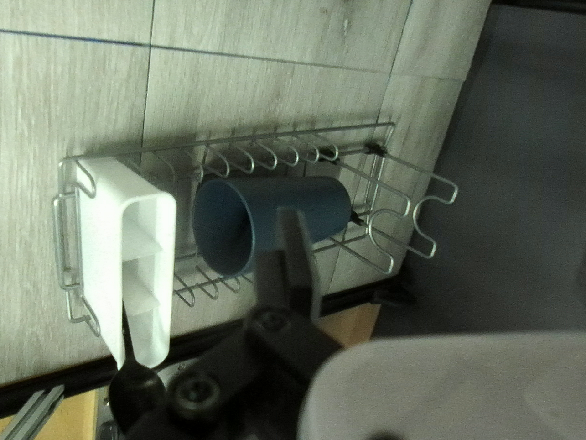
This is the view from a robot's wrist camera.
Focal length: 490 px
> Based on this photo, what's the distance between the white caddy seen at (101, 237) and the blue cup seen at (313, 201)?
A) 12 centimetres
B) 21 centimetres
B) 21 centimetres
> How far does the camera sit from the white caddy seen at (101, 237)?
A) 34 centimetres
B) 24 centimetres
A) 34 centimetres
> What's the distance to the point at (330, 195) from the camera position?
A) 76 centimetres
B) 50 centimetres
B) 50 centimetres
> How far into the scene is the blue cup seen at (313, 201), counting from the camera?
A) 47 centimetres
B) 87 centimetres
A) 47 centimetres
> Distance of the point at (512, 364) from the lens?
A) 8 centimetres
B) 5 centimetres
A) 8 centimetres
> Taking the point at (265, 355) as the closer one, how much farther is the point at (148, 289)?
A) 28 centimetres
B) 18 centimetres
A) 28 centimetres
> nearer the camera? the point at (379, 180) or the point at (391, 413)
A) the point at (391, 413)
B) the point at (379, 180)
A) the point at (391, 413)
